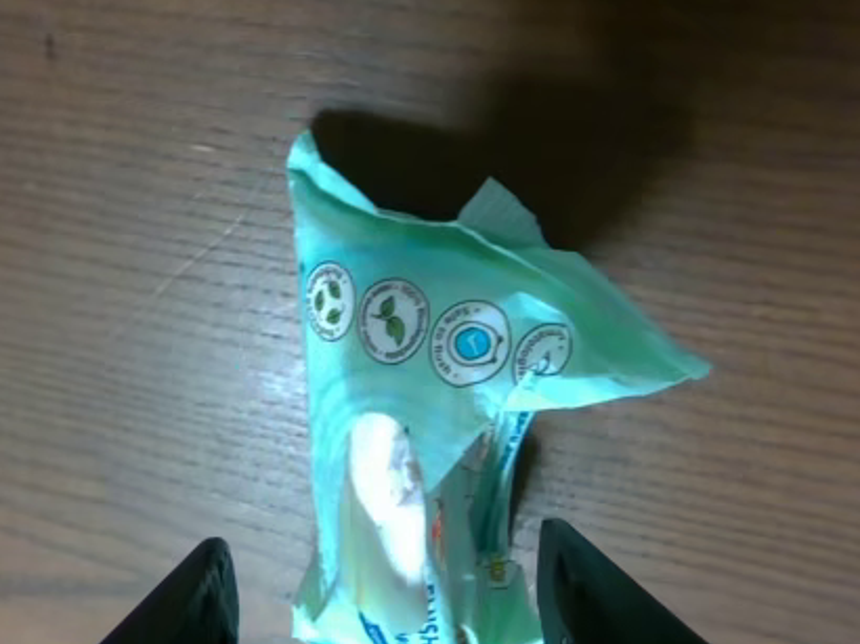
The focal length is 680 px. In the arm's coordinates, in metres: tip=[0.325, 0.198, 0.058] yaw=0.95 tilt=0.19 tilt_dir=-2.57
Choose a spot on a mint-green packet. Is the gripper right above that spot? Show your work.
Mint-green packet: pixel (473, 332)
Spot straight below the gripper: (392, 491)
Offset right in the image ≈ 0.012 m
Offset up in the image ≈ 0.030 m
Image right, in the arm's axes = (cos(yaw), sin(yaw)) = (cos(0.95), sin(0.95)) = (0.582, 0.813)
Image up, in the arm's axes = (-sin(yaw), cos(yaw)) = (-0.813, 0.582)
Move = offset right · image right + offset up · image up = 0.012 · (0.582, 0.813) + 0.030 · (-0.813, 0.582) = (-0.017, 0.027) m
Target = tip + move = (0.325, 0.198) + (-0.017, 0.027) = (0.308, 0.225) m
Length of the move = √((-0.017)² + 0.027²) = 0.032 m
Lined up (within 0.02 m)? 0.032 ≥ 0.02, so no
